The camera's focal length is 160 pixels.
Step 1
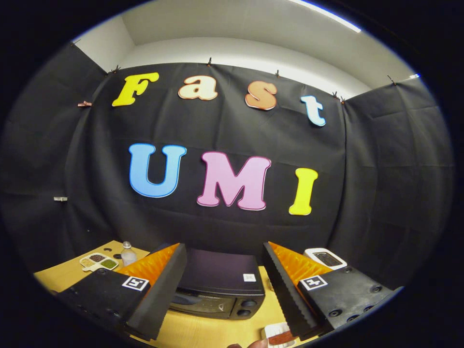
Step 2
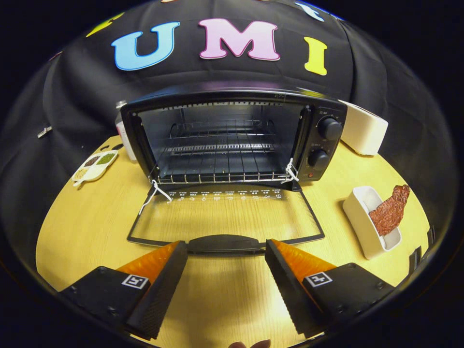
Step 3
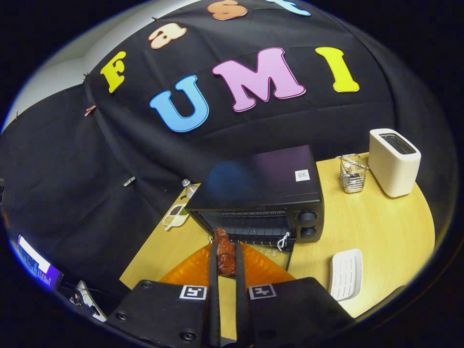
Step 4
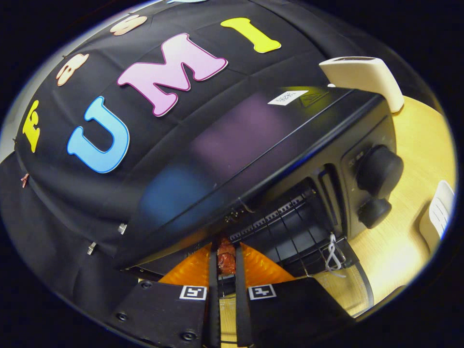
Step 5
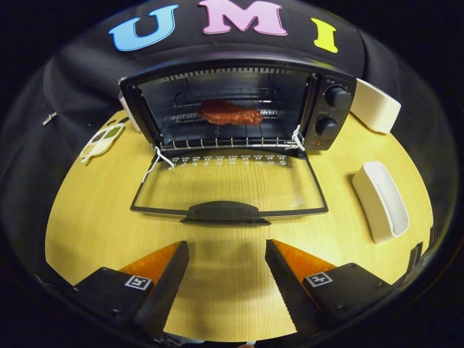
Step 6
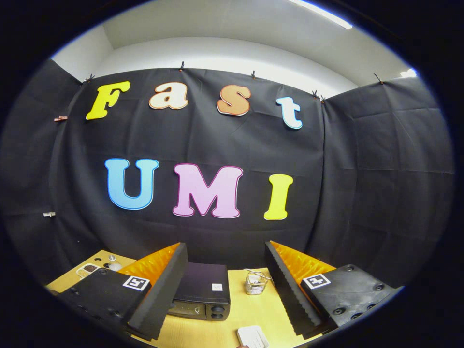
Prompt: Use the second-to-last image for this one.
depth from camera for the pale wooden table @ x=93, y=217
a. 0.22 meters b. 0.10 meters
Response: a. 0.22 meters

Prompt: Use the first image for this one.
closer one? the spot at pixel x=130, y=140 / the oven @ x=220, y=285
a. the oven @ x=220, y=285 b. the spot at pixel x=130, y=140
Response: a. the oven @ x=220, y=285

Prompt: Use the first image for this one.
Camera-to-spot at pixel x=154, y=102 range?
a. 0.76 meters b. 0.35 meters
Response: a. 0.76 meters

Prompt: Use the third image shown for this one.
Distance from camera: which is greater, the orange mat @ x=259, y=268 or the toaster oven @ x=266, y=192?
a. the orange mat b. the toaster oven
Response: b. the toaster oven

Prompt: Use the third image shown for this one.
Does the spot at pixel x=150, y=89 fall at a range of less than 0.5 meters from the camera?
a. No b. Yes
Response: a. No

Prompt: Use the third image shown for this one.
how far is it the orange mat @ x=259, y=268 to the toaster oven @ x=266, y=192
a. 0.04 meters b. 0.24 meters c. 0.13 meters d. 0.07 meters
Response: b. 0.24 meters

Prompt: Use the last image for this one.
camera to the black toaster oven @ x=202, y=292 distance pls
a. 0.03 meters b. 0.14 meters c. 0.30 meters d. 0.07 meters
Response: c. 0.30 meters

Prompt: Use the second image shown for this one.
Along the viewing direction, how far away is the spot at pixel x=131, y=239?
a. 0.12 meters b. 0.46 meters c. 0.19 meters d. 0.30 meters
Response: c. 0.19 meters

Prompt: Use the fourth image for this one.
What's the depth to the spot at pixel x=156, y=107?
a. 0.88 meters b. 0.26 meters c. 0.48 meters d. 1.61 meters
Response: c. 0.48 meters

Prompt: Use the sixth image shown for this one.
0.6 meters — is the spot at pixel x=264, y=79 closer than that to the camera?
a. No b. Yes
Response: a. No

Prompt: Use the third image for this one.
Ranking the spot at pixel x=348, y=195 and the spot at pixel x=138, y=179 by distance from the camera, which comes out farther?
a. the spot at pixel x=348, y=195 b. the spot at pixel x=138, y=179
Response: b. the spot at pixel x=138, y=179

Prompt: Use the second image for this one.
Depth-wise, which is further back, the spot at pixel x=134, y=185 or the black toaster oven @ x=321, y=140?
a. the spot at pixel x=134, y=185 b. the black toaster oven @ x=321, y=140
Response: a. the spot at pixel x=134, y=185

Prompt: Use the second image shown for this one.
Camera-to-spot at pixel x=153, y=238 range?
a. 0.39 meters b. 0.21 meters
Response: b. 0.21 meters

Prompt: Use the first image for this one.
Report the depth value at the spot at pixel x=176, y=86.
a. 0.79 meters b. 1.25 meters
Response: a. 0.79 meters

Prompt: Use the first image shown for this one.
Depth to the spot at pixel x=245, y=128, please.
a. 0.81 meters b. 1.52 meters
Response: a. 0.81 meters

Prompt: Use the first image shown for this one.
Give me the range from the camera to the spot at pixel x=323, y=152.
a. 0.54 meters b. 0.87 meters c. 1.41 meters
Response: b. 0.87 meters

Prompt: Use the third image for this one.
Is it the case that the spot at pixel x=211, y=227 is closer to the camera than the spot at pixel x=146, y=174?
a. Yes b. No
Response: a. Yes

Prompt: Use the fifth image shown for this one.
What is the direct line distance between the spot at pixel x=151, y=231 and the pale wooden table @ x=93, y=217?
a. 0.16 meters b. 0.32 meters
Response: a. 0.16 meters

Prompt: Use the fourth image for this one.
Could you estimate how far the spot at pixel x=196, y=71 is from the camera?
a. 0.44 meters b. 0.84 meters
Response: a. 0.44 meters

